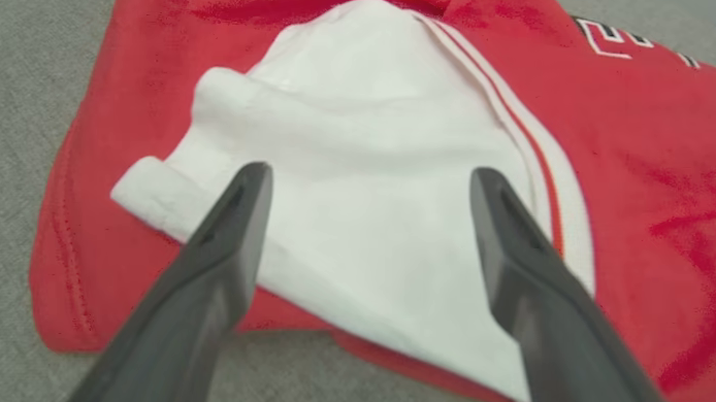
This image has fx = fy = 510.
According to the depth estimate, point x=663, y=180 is 160 mm from the camera.
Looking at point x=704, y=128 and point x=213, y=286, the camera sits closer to point x=213, y=286.
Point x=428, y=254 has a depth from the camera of 143 mm.
